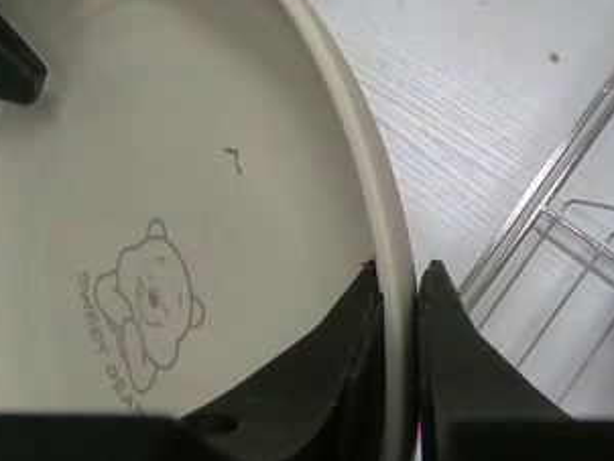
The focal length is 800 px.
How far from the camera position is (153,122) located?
0.199 m

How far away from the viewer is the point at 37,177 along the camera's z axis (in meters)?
0.233

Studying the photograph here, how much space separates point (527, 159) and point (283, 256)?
32.5 cm

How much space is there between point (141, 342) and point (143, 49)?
7.2 centimetres

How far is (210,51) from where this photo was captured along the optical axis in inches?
7.21

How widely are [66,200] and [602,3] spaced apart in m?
0.372

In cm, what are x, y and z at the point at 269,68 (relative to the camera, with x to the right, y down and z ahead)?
(-0.8, -3.5, 17.2)

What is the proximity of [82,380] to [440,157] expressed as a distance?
294mm

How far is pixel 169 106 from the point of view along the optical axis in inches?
7.67

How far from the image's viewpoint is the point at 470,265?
0.463 meters

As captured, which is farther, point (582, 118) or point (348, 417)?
point (582, 118)

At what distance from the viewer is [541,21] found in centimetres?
47.2

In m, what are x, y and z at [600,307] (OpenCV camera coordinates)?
(0.172, 0.046, 0.449)

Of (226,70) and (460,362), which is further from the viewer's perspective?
(226,70)

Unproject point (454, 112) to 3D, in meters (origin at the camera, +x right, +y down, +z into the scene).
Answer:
(0.089, -0.071, 0.473)

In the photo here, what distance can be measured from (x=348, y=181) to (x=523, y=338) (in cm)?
32.7

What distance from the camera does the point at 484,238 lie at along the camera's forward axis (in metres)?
0.463

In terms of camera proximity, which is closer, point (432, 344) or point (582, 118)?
point (432, 344)

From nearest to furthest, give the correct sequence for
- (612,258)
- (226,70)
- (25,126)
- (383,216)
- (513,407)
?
(513,407), (383,216), (226,70), (25,126), (612,258)

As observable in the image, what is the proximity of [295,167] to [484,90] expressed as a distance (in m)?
0.330

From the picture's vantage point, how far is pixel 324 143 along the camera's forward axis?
0.162 m

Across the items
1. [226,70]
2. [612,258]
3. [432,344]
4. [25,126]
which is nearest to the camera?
[432,344]

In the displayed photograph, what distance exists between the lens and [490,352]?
9.8 cm
